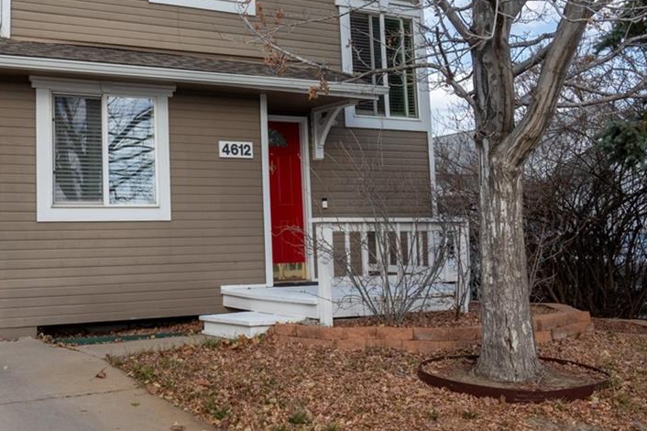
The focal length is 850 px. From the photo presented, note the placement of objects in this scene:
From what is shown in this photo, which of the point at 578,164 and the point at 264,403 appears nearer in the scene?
the point at 264,403

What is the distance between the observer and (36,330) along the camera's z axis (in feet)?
29.3

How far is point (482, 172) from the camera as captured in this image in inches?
245

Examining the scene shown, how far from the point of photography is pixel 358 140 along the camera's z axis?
11864mm

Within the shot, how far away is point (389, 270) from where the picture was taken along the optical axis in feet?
27.7

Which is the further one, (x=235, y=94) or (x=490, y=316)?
(x=235, y=94)

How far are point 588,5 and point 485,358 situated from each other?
2496mm

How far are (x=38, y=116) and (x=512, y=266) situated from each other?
5.40m

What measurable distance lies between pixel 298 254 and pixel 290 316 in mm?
2808

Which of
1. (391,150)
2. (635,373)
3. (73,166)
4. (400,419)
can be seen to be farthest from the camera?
(391,150)

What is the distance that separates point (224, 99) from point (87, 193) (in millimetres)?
2085

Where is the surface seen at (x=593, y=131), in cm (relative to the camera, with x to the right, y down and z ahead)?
(343, -110, 1133)

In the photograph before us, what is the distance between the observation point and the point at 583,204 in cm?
1069

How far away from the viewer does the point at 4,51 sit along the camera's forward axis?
8.35 metres

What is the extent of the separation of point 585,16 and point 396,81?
21.7 feet

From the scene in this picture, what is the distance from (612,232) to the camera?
35.3 feet

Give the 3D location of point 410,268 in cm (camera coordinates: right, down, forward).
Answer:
(81, 49, 836)

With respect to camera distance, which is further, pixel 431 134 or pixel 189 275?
pixel 431 134

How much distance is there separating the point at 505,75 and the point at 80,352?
4.56m

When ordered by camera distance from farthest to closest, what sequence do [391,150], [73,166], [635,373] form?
[391,150] > [73,166] > [635,373]

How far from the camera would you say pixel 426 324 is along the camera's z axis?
26.8 feet

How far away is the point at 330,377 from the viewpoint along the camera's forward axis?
6466 mm

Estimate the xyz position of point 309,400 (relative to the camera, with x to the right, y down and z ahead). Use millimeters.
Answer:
(-114, 1254, 5986)
